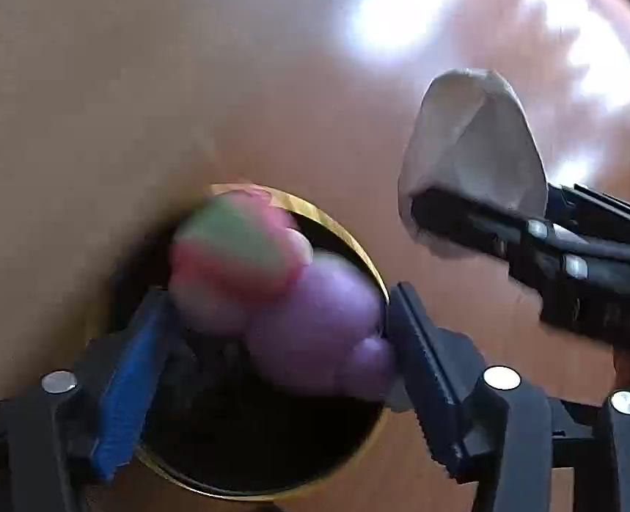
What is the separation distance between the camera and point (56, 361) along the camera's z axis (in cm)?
11.1

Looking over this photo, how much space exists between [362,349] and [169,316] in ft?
0.151

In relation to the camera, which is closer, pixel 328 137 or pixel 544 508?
pixel 544 508

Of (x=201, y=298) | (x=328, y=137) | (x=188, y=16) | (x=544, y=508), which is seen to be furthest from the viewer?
(x=328, y=137)

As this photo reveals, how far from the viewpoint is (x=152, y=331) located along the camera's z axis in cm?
9.3

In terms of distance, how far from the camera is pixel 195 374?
0.126 m

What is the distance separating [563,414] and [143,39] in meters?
0.180

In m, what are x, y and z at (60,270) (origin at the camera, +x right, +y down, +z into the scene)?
(-0.075, 0.007, 0.119)

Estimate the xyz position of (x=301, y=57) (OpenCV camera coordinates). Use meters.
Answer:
(-0.019, -0.307, 0.653)

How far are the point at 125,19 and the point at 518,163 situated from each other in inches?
6.57

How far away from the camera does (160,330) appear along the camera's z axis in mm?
97

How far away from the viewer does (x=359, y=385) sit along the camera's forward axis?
108mm

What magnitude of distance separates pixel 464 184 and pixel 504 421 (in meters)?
0.107

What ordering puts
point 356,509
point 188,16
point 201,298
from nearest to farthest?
point 201,298 < point 188,16 < point 356,509

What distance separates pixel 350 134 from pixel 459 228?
0.499m

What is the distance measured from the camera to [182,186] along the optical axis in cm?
14.3

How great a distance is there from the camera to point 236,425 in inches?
5.22

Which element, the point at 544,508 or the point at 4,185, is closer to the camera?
the point at 544,508

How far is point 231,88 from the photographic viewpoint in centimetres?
16.2

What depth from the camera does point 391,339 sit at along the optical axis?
111 mm

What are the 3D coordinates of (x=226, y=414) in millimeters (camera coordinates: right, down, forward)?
(-26, 49, 131)

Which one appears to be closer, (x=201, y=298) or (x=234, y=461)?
(x=201, y=298)

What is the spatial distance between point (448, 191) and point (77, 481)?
146 mm
